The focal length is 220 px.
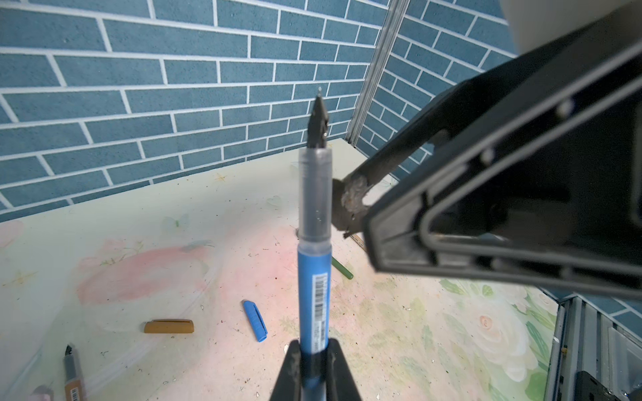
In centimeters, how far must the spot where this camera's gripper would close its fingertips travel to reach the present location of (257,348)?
25.9

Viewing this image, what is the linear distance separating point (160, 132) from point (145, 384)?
0.38 meters

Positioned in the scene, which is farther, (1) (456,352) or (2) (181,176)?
(2) (181,176)

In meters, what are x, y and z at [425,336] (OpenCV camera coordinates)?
(0.193, 0.186, 0.383)

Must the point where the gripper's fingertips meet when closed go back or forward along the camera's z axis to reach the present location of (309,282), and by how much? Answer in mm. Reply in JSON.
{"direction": "back", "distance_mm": 26}

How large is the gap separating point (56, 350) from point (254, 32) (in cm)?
52.8

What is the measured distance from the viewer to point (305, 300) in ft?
0.24

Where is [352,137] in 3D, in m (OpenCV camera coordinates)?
(0.147, -0.278, 0.824)

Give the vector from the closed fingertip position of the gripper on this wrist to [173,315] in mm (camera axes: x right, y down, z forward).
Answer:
(-194, 75, 222)

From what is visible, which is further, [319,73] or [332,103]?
[332,103]

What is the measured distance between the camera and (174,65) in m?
0.37

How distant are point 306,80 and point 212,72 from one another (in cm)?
23.4

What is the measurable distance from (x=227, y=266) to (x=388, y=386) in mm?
299

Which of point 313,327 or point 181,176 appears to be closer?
point 313,327

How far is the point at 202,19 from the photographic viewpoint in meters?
0.36

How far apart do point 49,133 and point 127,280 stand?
0.749 feet

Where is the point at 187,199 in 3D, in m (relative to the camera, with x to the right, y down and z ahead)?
(-0.252, -0.037, 0.454)

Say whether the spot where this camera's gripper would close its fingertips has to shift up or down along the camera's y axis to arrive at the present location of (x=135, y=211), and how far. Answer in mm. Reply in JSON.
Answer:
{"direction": "up", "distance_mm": 66}

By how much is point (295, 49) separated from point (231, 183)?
0.31 metres

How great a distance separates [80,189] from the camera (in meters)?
0.39

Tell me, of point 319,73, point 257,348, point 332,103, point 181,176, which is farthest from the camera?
point 332,103

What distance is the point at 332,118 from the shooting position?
28.11 inches

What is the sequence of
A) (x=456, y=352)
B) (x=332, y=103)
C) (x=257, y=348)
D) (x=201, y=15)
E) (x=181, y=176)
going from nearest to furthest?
(x=257, y=348), (x=201, y=15), (x=456, y=352), (x=181, y=176), (x=332, y=103)

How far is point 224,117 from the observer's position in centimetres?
48.0

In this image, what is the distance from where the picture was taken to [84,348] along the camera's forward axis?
0.27 metres

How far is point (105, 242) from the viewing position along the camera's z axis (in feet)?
1.18

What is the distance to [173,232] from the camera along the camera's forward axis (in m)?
0.40
